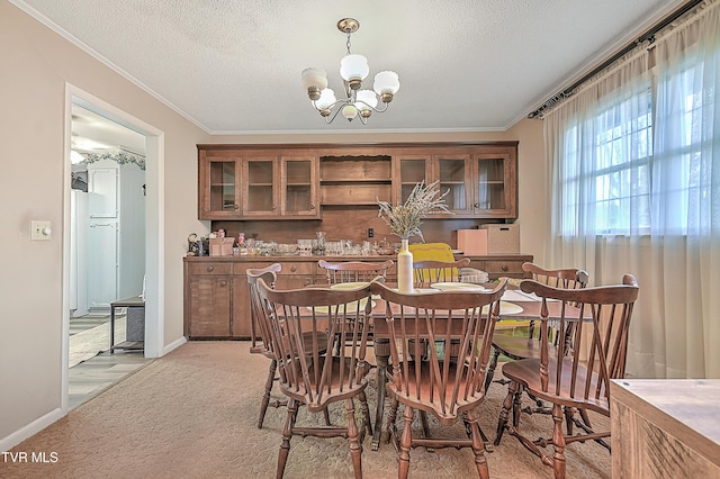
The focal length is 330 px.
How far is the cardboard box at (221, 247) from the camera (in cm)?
389.9
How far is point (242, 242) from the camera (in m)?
4.121
